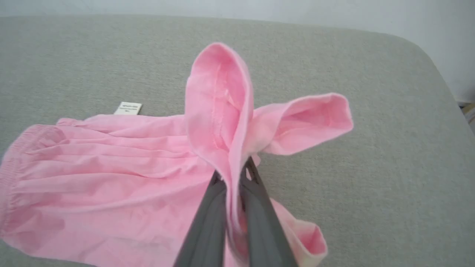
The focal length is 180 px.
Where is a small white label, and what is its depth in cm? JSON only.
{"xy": [129, 108], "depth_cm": 22.8}
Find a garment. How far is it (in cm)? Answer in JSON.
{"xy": [106, 173], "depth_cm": 17.3}
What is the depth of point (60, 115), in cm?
22.4
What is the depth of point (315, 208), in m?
0.188
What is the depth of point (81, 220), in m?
0.161
